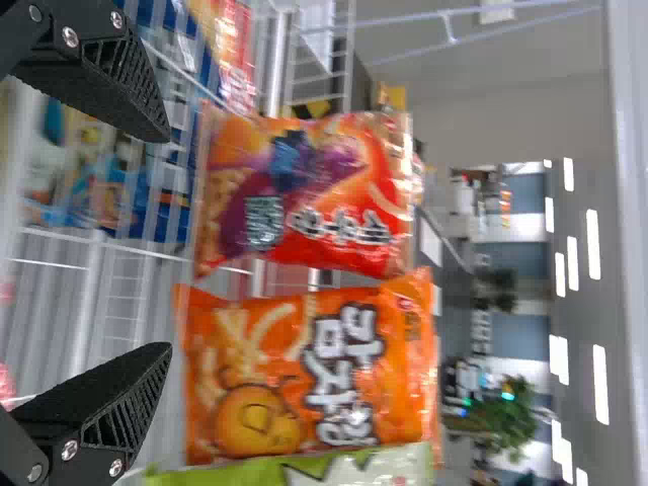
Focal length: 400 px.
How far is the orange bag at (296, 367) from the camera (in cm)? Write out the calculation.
Actual size ≈ 21.1 cm
Edges: (186, 375), (437, 357)
Size in the image = √((437 - 186)² + (375 - 357)²) = 252 px
Depth = focal length × actual size / size in the image = 400 × 21.1 / 252 = 33.5 cm
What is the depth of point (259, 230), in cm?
33.9
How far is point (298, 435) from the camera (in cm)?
31.9
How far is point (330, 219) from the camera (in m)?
0.342
